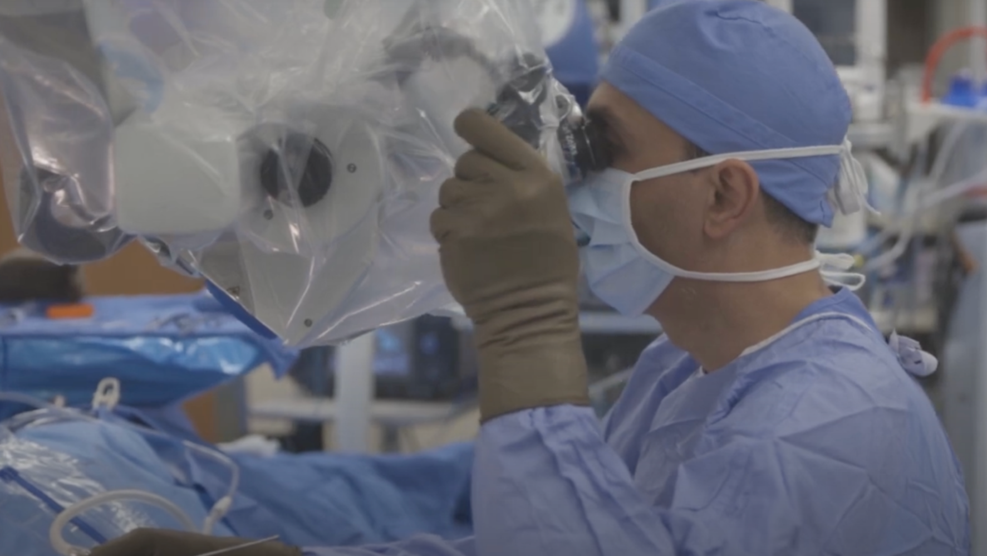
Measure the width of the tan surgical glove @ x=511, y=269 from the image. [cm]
10.0 cm

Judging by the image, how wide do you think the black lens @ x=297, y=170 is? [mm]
58 mm

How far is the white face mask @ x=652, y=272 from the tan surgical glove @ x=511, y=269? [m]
0.198 m

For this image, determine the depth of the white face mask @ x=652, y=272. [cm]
134.4 cm

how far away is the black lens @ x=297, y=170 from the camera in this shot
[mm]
1195 mm

